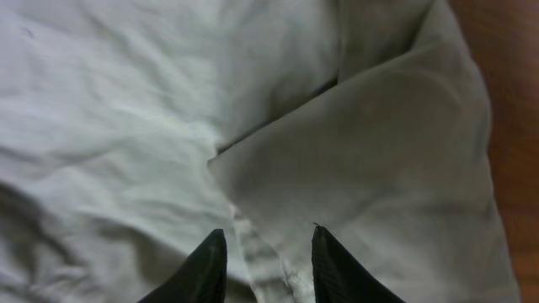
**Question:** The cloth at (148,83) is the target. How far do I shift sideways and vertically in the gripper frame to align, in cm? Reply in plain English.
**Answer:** In gripper coordinates, pointing the fingers straight at the cloth at (148,83) calls for a shift of 6.2 cm to the left and 4.4 cm up.

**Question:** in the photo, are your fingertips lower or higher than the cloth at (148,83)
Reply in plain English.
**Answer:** The fingertips are lower in the photo.

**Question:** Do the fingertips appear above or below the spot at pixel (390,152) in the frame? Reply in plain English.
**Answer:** The fingertips appear below the spot at pixel (390,152) in the frame.

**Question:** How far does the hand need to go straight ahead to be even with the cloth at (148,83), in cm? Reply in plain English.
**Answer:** Depth-wise, along the approach, the cloth at (148,83) lies in front of the fingers by 7.2 cm.

